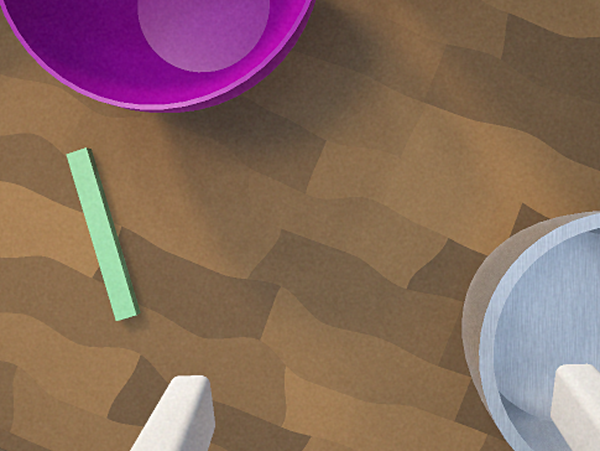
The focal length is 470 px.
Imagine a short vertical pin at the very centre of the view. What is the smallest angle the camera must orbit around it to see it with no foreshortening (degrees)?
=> 83°.
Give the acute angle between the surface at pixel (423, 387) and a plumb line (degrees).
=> 90°.
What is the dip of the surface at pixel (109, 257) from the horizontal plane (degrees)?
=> 0°.
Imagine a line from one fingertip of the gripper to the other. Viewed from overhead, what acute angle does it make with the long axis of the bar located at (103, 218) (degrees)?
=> 75°.
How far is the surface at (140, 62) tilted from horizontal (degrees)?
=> 50°.
